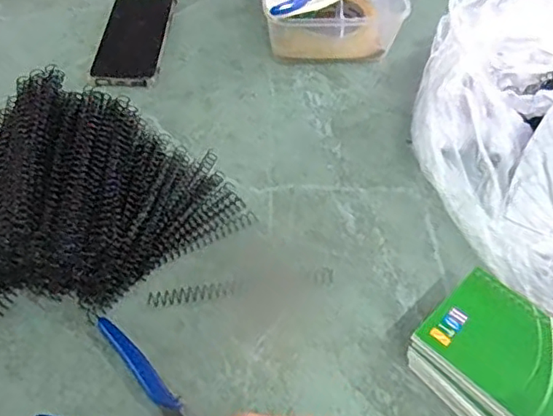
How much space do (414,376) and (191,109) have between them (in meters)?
0.338

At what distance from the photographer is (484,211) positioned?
508 millimetres

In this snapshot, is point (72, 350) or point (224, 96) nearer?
point (72, 350)

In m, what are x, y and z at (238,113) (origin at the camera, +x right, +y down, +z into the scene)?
(-0.041, -0.102, 0.621)

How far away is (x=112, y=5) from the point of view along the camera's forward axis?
747 mm

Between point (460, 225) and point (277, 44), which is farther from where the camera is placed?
point (277, 44)

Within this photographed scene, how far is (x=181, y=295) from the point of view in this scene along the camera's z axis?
487mm

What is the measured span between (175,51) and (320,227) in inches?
11.64

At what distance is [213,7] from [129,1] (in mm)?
114

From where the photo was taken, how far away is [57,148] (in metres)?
0.455

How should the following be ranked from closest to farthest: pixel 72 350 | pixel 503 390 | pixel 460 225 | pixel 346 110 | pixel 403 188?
pixel 503 390 < pixel 72 350 < pixel 460 225 < pixel 403 188 < pixel 346 110

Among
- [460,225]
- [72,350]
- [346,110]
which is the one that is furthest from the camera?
[346,110]

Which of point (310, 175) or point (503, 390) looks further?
point (310, 175)

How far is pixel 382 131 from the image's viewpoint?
2.027 feet

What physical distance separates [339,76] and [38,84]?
1.111 feet

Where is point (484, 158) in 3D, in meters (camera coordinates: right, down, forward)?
(0.176, -0.044, 0.526)

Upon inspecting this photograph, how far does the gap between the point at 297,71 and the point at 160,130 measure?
19.4 centimetres

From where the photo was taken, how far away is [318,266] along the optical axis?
0.512m

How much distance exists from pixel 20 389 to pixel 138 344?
0.093m

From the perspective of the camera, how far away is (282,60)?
0.674m

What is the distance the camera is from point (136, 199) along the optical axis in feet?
1.639

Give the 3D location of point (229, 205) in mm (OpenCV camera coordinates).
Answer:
(-45, -3, 542)

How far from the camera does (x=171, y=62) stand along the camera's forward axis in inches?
26.26
